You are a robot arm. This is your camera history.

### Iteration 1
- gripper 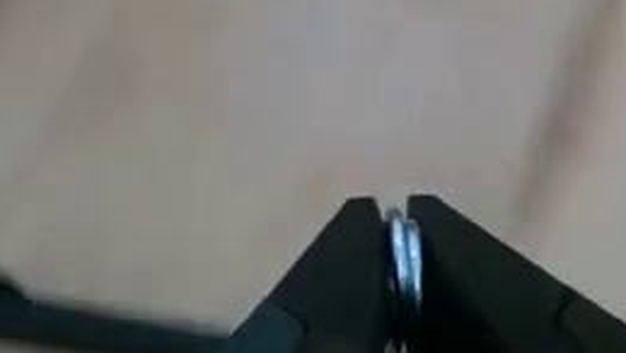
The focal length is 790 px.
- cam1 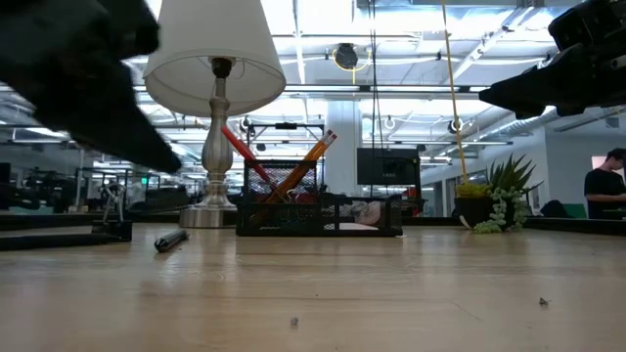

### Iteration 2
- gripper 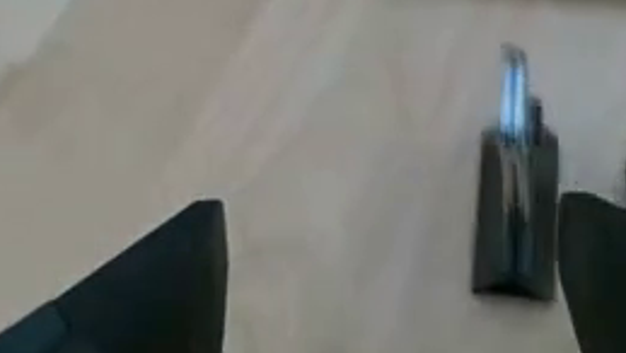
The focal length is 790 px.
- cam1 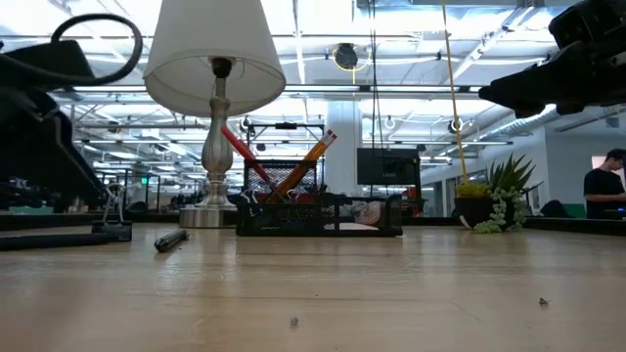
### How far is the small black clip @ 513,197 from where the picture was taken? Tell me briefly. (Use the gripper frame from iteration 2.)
Roughly 0.147 metres from the viewpoint.

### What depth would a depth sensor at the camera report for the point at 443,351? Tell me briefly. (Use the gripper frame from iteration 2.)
Approximately 0.147 metres.

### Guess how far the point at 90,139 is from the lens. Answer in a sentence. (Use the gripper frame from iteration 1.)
The camera is 0.186 metres from the point at 90,139.

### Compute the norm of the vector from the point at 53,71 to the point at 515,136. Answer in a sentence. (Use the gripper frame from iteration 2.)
The distance is about 0.110 metres.

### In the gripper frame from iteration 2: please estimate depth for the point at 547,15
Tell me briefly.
0.166 metres.

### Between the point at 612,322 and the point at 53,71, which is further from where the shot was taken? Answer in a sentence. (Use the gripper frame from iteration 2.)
That would be the point at 53,71.

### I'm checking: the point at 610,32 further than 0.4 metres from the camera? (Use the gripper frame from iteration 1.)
No

